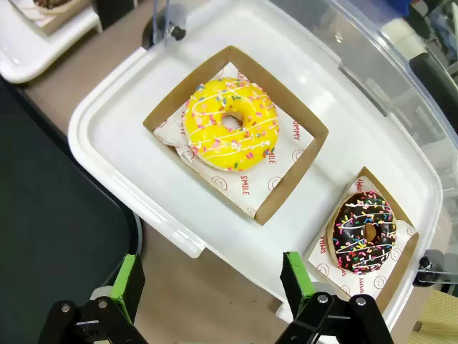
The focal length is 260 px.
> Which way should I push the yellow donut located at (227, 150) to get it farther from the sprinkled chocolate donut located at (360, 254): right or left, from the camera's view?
Left
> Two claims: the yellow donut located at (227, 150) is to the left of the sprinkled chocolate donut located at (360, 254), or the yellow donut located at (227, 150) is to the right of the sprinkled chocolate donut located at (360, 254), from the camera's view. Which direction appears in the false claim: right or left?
Right
